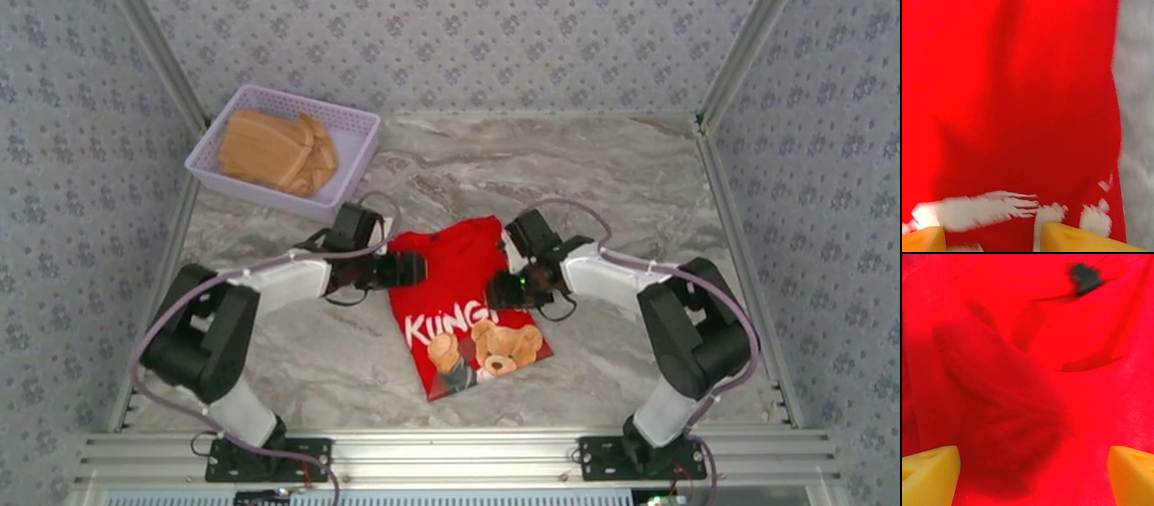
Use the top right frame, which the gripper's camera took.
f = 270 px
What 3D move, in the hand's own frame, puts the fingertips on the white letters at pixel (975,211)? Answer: Left by 6 mm, then up by 8 mm, then forward by 4 mm
